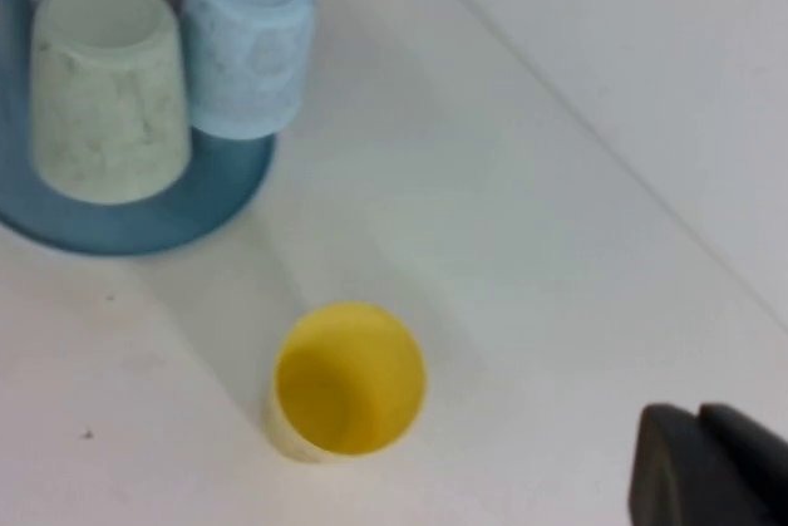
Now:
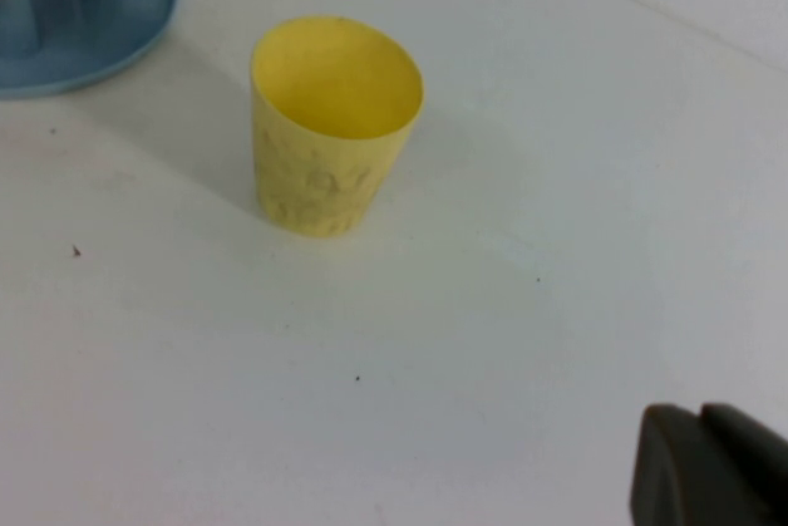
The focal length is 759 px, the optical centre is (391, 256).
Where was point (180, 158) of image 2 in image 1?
[211, 349]
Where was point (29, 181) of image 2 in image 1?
[76, 347]
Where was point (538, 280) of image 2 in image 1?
out of view
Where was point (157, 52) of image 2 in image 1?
[228, 226]
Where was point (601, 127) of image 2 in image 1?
[613, 397]
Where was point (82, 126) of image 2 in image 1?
[138, 296]
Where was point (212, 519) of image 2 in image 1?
out of view
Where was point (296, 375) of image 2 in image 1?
out of view
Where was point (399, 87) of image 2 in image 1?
[410, 380]
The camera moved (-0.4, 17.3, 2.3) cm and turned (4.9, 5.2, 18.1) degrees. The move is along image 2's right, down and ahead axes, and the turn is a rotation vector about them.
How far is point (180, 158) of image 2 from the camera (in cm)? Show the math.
Same point in image 1: (211, 349)
Lens distortion: small
With the camera's turn undone = (211, 349) rotated by (-4.9, -5.2, -18.1) degrees = (184, 483)
Disparity in y = 483 - 158 = 325 px
Pixels from centre = 483 - 256 = 227 px
Depth = (focal length * move down - pixels from centre * move ahead) / disparity = (759 * 17.3 - 227 * 2.3) / 325 = (13130.7 - 522.1) / 325 = 12608.6 / 325 = 38.8 cm
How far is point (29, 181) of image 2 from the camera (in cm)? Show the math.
Same point in image 1: (76, 347)
Lens distortion: small
With the camera's turn undone = (76, 347) rotated by (-4.9, -5.2, -18.1) degrees = (44, 529)
Disparity in y = 529 - 181 = 348 px
Pixels from centre = 529 - 256 = 273 px
Depth = (focal length * move down - pixels from centre * move ahead) / disparity = (759 * 17.3 - 273 * 2.3) / 348 = (13130.7 - 627.9) / 348 = 12502.8 / 348 = 35.9 cm
